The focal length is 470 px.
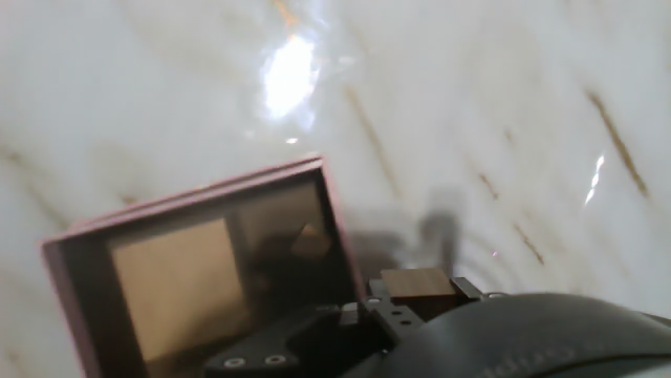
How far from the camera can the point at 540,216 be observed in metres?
0.343

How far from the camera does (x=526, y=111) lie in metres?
0.334

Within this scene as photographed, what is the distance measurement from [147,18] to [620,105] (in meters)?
0.328

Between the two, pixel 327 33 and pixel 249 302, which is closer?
pixel 249 302

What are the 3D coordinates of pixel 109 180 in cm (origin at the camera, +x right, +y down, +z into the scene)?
(-14.7, -0.7, 30.1)

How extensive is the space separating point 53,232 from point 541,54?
0.344 meters

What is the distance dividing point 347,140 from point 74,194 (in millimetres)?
176

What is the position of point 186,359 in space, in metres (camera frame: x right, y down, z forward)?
(-0.083, 0.089, 0.252)

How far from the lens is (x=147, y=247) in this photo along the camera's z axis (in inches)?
9.61

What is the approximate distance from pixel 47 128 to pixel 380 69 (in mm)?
213

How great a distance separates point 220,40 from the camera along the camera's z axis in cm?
30.3

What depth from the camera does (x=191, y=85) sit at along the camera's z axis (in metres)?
0.303

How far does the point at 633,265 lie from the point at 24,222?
0.422 meters

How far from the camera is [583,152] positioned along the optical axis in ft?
1.124

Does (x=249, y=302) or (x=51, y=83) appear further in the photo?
(x=51, y=83)

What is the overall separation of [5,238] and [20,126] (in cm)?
7.0

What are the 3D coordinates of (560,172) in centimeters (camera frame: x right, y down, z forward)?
(15.7, -1.3, 34.2)

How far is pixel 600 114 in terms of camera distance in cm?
34.2

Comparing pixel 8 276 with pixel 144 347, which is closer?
pixel 144 347

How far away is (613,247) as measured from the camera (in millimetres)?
353

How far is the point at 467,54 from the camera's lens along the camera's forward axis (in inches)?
12.80
